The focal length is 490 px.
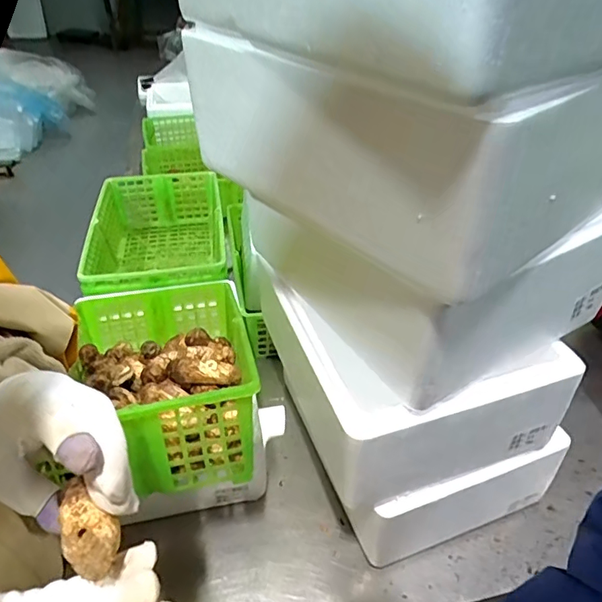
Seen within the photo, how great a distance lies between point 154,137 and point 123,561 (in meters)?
1.167

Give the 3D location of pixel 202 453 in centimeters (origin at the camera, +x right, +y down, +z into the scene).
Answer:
(-8.7, 13.5, 43.6)

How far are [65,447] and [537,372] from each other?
367 millimetres

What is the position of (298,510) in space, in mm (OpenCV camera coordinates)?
(-3, 252, 591)

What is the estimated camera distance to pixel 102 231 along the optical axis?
82.2cm

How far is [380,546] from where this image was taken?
20.98 inches

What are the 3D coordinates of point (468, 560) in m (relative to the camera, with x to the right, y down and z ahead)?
(0.186, 0.289, 0.548)

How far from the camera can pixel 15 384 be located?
0.928 feet

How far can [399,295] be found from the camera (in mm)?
341

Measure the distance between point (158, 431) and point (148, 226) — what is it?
65.0 centimetres

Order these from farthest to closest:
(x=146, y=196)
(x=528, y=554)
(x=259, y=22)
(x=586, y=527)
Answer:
(x=146, y=196)
(x=528, y=554)
(x=586, y=527)
(x=259, y=22)

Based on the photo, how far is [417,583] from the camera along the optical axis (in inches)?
20.82

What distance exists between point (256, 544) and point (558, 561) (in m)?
0.342

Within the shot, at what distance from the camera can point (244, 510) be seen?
0.591 metres

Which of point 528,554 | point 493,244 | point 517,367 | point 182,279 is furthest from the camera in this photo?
point 182,279

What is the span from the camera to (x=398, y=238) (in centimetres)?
30.8

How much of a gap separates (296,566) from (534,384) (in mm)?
322

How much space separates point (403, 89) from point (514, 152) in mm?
63

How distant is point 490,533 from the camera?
1.870ft

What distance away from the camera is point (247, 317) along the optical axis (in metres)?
0.704

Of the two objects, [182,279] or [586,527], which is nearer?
[586,527]

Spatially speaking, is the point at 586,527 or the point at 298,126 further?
the point at 586,527

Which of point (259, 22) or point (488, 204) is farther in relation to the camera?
point (259, 22)
